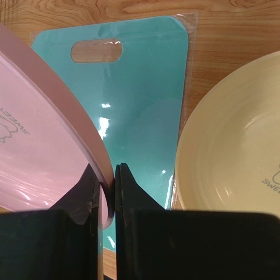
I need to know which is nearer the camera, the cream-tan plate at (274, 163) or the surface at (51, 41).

That's the cream-tan plate at (274, 163).

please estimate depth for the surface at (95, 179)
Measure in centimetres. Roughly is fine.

The depth is 11 cm.

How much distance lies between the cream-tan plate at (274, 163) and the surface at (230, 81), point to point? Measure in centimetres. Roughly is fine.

Somewhere around 9 cm.

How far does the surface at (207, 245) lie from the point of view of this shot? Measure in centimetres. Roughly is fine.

The camera is 3 cm from the surface at (207, 245).

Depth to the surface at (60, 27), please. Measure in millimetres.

Close to 357 mm.

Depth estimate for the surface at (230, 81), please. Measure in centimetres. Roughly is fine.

Somewhere near 23 cm.

